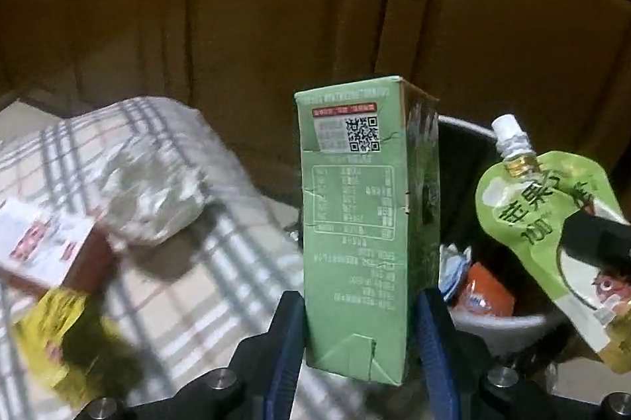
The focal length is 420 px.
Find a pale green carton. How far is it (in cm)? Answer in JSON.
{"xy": [369, 137], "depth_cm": 11.0}
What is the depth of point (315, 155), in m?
0.117
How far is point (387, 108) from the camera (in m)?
0.107
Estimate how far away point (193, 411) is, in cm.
6.7
